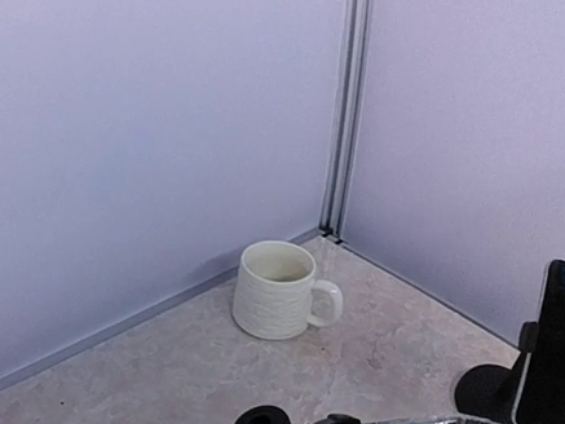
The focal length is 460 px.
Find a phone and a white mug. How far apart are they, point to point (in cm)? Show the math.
Phone: at (563, 360), depth ≈ 30.2 cm
White mug: at (273, 290), depth ≈ 50.9 cm
Difference across the image ≈ 23.3 cm
Depth difference = 50.9 − 30.2 = 20.7 cm
Straight-line distance = √(difference across the image² + depth difference²) = √(23.3² + 20.7²) = 31.2 cm
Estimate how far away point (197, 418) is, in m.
0.452
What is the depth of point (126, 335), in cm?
55.0
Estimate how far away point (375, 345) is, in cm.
54.2
